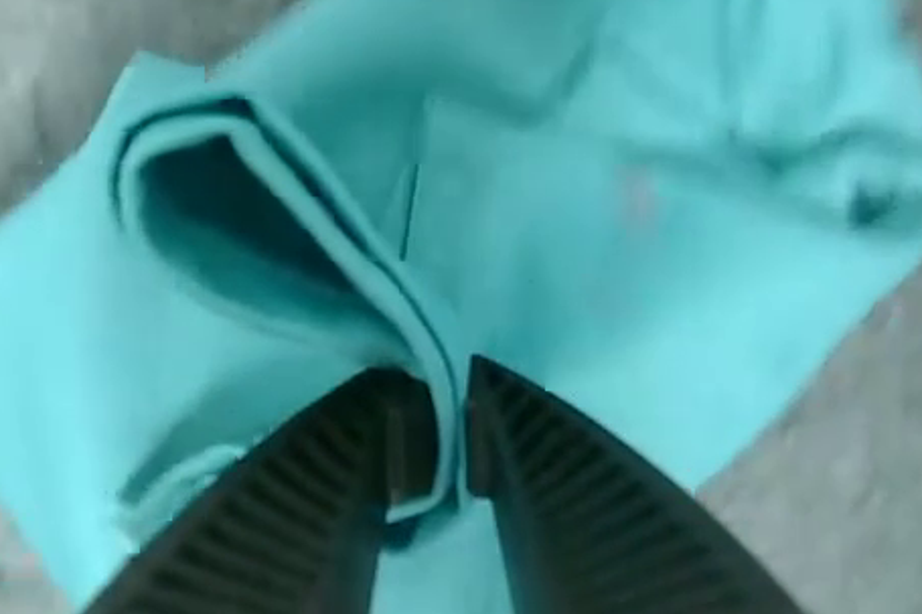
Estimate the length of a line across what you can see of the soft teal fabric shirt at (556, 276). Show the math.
Actual size ≈ 12.0 cm
Edges: (301, 5), (731, 461)
Size in pixels = √((731 − 301)² + (461 − 5)²) = 627 px
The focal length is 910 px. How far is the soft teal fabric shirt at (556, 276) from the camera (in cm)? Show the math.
Distance from the camera = focal length × actual size / size in pixels = 910 × 12.0 / 627 = 17.4 cm
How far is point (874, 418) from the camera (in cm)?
20.4
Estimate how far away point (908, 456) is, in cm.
20.6
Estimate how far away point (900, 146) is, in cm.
17.1
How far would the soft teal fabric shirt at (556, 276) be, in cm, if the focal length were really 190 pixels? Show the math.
Distance from the camera = focal length × actual size / size in pixels = 190 × 12.0 / 627 = 3.6 cm
